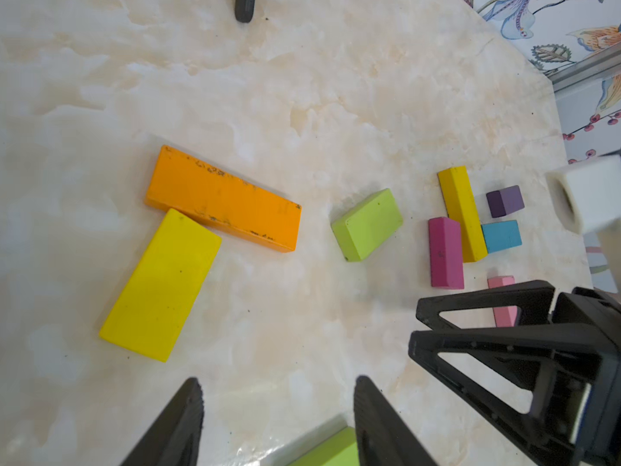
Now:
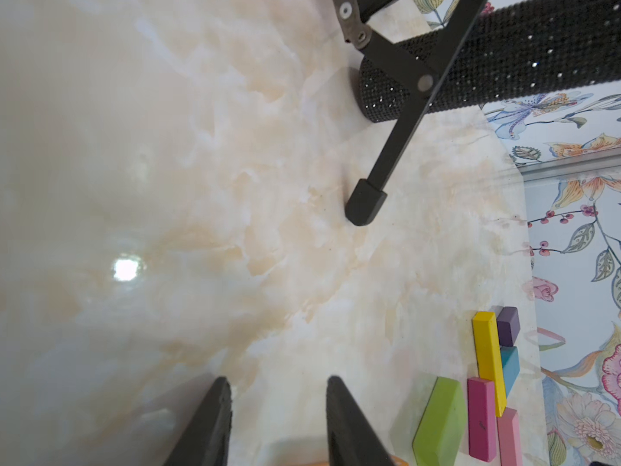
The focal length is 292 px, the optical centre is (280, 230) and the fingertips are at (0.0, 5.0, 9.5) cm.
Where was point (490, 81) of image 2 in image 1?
out of view
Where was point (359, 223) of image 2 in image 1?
[245, 21]
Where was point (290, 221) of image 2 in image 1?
[171, 2]
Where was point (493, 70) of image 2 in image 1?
out of view
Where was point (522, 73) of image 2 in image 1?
out of view
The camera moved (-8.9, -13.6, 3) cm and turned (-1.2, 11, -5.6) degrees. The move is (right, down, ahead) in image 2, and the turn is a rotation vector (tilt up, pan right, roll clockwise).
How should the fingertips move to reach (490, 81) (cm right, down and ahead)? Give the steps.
Match in image 1: out of view, so can't triangulate
Estimated depth ≈ 13.7 cm
Right of the camera ≈ 9.9 cm
Down from the camera ≈ -6.6 cm
From the fingertips = (right, down, depth) - fingertips = (9.9, -6.6, 13.7) - (0.0, 5.0, 9.5) = (9.9, -11.6, 4.2) cm
Between the fingers? no
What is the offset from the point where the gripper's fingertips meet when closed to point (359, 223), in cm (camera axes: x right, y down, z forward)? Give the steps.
Match in image 1: (245, 21)
Lens distortion: small
Corrected for the turn = (245, 21) rotated by (1.2, -11, 5.6) degrees = (208, -2)
Shift in y = -2 - 223 = -225 px
Pixels from centre = -2 - 230 = -232 px
Depth = (focal length × move down - pixels from centre × move ahead) / shift = (292 × (-13.6) - (-232) × 3) / (-225) = (-3971.2 - (-696)) / (-225) = -3275.2 / (-225) = 14.6 cm
Right of the camera = (x - centre x) × depth / focal length = (359 - 280) × 14.6 / 292 = 3.9 cm
Down from the camera = (y - centre y) × depth / focal length = (223 - 230) × 14.6 / 292 = -0.4 cm
From the fingertips = (right, down, depth) - fingertips = (3.9, -0.4, 14.6) - (0.0, 5.0, 9.5) = (3.9, -5.4, 5.1) cm
Between the fingers? no
